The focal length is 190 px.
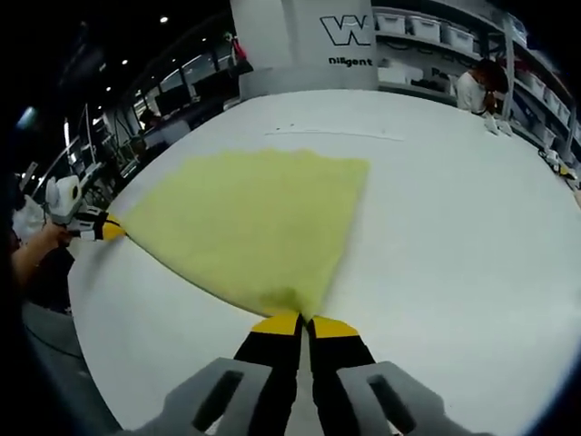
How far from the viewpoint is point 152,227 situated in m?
0.22

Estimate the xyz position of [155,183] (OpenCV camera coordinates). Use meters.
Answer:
(-0.337, -0.101, 0.341)

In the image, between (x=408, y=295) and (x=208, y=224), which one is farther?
(x=208, y=224)

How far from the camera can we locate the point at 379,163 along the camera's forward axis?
24.2 cm

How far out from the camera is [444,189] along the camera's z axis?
19.1 cm

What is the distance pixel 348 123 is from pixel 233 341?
1.397ft

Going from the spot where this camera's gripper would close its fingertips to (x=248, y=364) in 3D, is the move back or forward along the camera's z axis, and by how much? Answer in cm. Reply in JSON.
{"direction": "back", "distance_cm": 7.1}

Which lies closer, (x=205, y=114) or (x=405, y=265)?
(x=405, y=265)

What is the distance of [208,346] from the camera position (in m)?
0.12

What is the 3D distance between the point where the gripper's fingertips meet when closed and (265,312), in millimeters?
38

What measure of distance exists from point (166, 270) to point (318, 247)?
168 mm

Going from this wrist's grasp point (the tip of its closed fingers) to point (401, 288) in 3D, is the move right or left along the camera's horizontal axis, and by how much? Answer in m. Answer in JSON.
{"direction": "right", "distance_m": 0.066}

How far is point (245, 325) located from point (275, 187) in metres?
0.15

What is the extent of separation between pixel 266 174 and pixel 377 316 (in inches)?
8.17

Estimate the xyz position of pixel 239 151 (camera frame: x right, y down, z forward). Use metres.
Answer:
(-0.121, -0.148, 0.338)

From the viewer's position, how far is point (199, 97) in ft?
7.96

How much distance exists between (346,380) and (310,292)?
83 millimetres

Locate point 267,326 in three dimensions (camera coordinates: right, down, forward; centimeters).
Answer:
(-1.8, 5.2, 9.0)

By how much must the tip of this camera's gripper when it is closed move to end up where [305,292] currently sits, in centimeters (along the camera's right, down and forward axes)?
(-0.8, -0.9, 0.4)

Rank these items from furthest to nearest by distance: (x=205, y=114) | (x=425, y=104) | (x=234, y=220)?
(x=205, y=114) → (x=425, y=104) → (x=234, y=220)

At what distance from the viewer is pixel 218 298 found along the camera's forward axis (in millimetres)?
144

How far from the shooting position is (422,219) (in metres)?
0.17

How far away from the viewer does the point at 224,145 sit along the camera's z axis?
38.4cm

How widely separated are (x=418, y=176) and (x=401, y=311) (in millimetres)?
180

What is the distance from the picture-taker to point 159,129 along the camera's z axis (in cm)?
162.5

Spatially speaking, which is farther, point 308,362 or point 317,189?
point 317,189

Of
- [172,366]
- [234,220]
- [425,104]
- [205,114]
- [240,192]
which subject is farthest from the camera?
[205,114]
